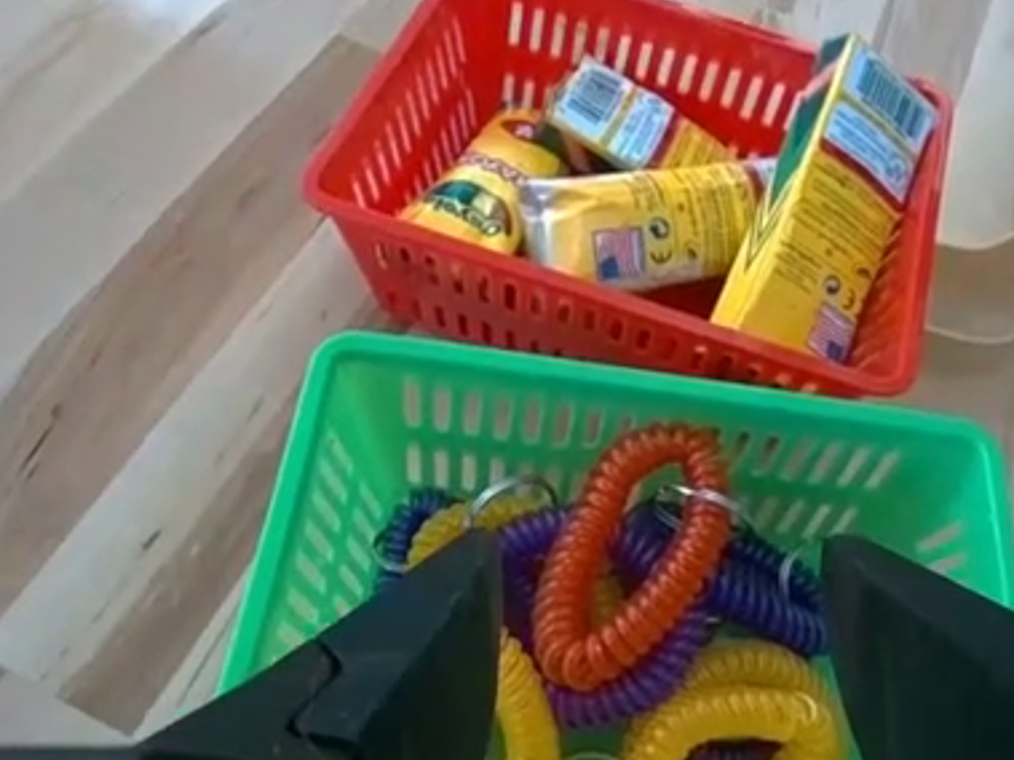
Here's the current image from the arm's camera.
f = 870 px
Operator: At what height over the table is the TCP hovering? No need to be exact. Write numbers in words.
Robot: One hundred twelve millimetres
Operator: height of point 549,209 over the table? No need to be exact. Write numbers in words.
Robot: Forty-eight millimetres
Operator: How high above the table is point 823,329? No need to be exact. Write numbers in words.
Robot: Thirty-eight millimetres
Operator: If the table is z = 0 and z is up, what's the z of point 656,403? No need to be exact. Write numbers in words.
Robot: Fifty-one millimetres
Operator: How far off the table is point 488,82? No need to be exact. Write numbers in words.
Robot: Twenty millimetres
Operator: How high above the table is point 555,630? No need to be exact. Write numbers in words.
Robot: Forty-five millimetres
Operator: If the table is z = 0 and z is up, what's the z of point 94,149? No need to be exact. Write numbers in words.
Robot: Zero millimetres
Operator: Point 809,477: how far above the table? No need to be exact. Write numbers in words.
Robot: Thirty-three millimetres
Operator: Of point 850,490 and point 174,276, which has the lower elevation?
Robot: Point 174,276
